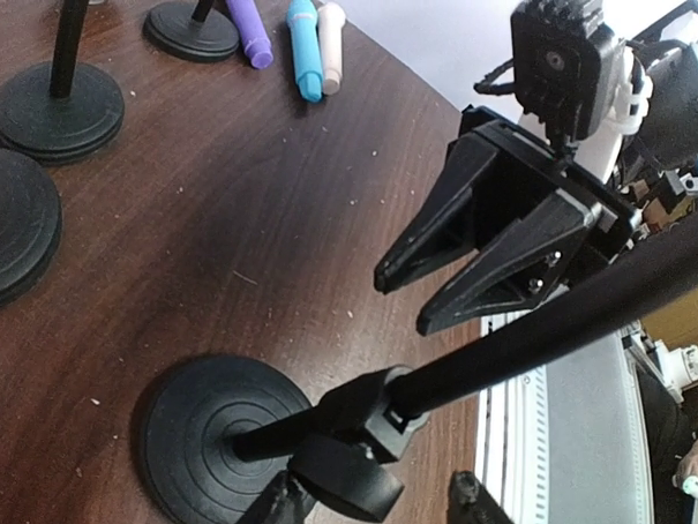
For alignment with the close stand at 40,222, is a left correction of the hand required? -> yes
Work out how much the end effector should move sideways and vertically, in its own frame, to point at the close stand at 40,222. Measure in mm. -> 192mm to the left and 54mm up
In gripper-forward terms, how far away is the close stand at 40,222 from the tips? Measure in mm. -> 100mm
